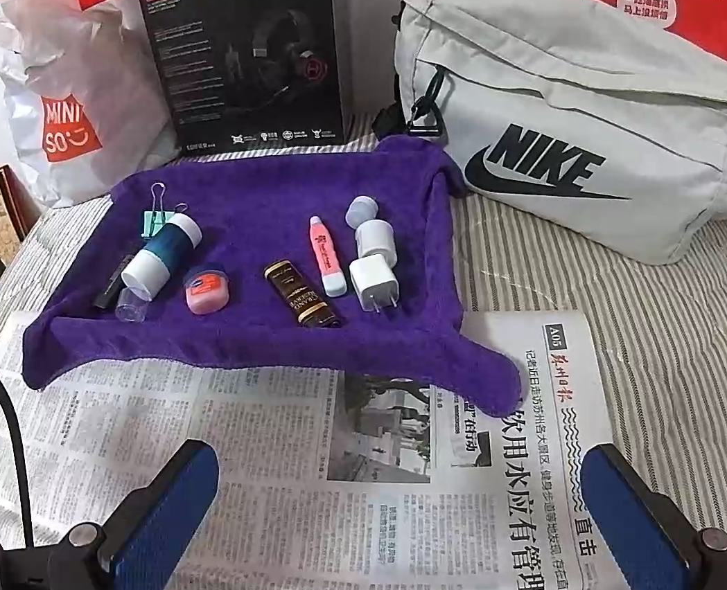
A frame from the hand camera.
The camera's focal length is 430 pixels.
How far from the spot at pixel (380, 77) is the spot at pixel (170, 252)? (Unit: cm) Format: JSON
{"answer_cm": 33.9}

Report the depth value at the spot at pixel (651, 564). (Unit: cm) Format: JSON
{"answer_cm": 5.7}

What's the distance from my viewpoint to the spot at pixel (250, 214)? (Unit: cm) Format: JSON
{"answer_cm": 39.3}

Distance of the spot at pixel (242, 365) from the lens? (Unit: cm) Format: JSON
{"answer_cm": 28.3}

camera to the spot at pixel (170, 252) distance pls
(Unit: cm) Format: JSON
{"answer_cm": 32.7}

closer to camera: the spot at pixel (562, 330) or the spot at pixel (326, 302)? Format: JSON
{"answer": "spot at pixel (562, 330)"}

